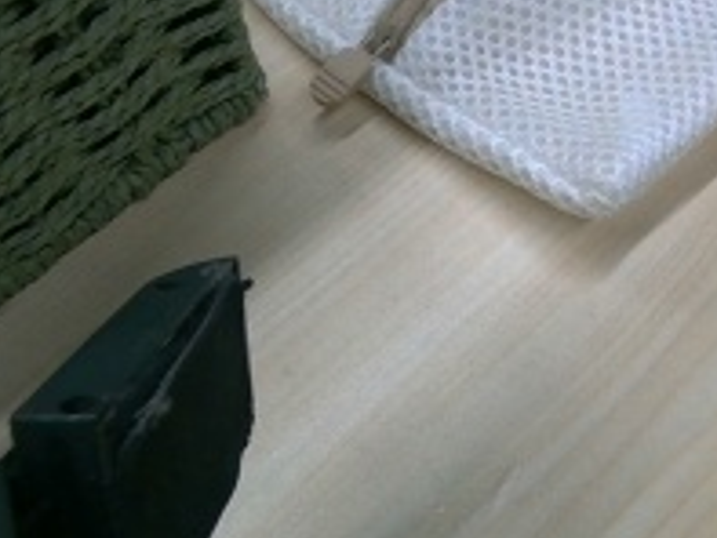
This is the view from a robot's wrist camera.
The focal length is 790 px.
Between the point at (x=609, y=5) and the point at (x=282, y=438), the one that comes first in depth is the point at (x=282, y=438).
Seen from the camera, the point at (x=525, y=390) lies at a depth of 16.4 centimetres.
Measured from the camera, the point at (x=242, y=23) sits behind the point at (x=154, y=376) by 10.4 centimetres.
